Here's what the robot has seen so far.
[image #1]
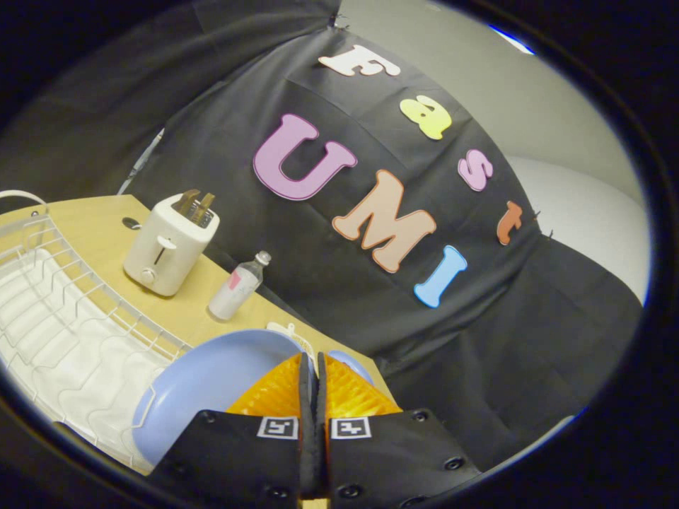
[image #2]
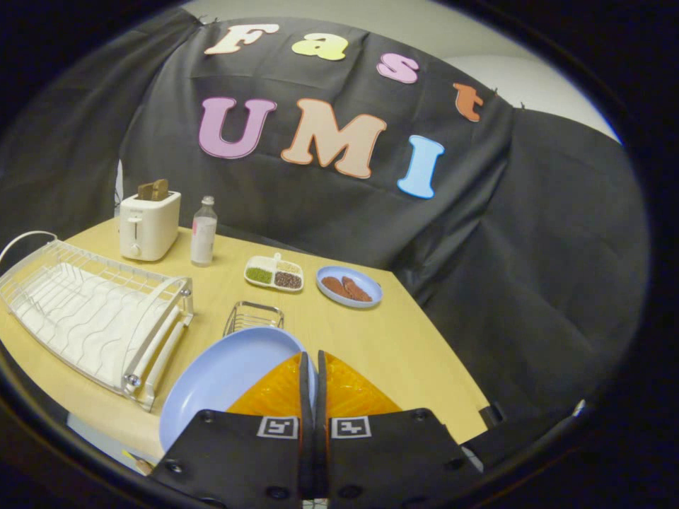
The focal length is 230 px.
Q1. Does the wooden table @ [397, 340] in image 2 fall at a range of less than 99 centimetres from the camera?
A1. Yep.

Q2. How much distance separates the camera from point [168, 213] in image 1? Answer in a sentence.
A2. Looking through the camera, point [168, 213] in image 1 is about 31.5 centimetres away.

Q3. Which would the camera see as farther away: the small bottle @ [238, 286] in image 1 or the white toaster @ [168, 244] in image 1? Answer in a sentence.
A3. Between the small bottle @ [238, 286] in image 1 and the white toaster @ [168, 244] in image 1, the greater distance from the camera belongs to the small bottle.

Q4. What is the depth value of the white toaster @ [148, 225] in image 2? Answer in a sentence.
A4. The white toaster @ [148, 225] in image 2 lies at roughly 40.1 centimetres from the camera.

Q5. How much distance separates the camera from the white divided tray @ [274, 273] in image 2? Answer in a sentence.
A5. The z-distance from the camera to the white divided tray @ [274, 273] in image 2 is 60.5 centimetres.

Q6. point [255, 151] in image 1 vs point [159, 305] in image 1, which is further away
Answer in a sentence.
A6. Comparing point [159, 305] in image 1 and point [255, 151] in image 1, the more distant object is point [255, 151] in image 1.

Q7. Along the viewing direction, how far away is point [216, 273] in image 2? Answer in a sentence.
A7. Along the camera's viewing axis, point [216, 273] in image 2 is 53.1 centimetres out.

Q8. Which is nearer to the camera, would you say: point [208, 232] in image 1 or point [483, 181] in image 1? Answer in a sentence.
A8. Of point [208, 232] in image 1 and point [483, 181] in image 1, the camera is closer to point [208, 232] in image 1.

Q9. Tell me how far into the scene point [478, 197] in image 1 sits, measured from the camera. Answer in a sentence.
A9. Measured from the camera, point [478, 197] in image 1 is 91.8 centimetres away.

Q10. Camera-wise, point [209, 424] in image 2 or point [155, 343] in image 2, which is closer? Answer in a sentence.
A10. Comparing point [209, 424] in image 2 and point [155, 343] in image 2, the smaller distance from the camera belongs to point [209, 424] in image 2.

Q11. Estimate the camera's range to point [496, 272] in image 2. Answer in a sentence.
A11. Point [496, 272] in image 2 has a depth from the camera of 84.7 centimetres.

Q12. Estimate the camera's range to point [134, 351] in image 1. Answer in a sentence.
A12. The z-distance from the camera to point [134, 351] in image 1 is 19.4 centimetres.

